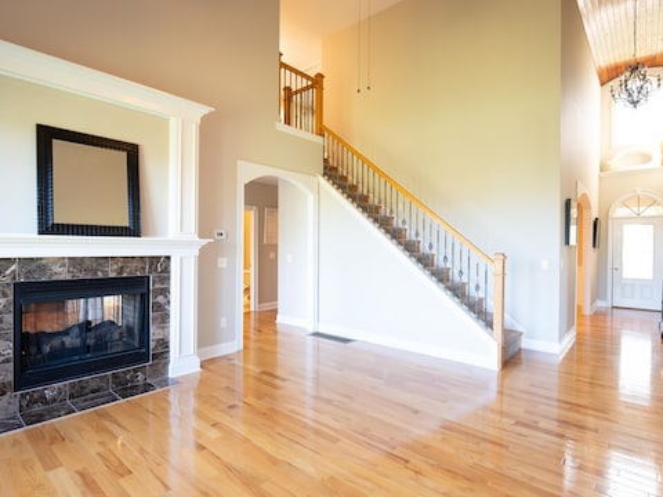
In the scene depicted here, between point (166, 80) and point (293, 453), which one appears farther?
point (166, 80)

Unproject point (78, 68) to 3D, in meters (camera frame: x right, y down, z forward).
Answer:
(-2.09, -1.50, 3.52)

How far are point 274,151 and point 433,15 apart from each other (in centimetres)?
329

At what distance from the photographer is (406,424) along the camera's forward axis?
10.00 feet

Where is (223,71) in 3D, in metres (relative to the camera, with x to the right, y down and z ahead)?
(-1.31, -2.17, 5.03)

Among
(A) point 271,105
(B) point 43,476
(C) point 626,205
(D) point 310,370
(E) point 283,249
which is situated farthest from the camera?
(C) point 626,205

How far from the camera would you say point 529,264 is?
5.09 metres

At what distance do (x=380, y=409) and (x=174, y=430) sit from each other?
159 centimetres

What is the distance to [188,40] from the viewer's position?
15.4 feet

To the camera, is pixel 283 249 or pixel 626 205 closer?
pixel 283 249

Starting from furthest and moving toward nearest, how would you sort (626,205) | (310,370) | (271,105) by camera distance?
(626,205)
(271,105)
(310,370)

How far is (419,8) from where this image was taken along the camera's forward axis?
6289 millimetres

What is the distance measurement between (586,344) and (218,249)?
17.1ft

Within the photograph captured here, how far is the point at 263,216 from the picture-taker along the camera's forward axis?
8.41 meters

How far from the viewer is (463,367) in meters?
4.38

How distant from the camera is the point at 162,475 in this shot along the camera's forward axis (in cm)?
249

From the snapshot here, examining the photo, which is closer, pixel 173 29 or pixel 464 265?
pixel 173 29

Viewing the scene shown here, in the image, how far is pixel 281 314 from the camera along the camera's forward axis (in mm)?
6949

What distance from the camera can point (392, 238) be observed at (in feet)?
18.9

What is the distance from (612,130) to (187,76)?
957cm

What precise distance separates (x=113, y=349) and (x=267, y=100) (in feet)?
11.6

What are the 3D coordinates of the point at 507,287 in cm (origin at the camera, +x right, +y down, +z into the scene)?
(242, 54, 530)

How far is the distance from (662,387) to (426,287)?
8.48ft
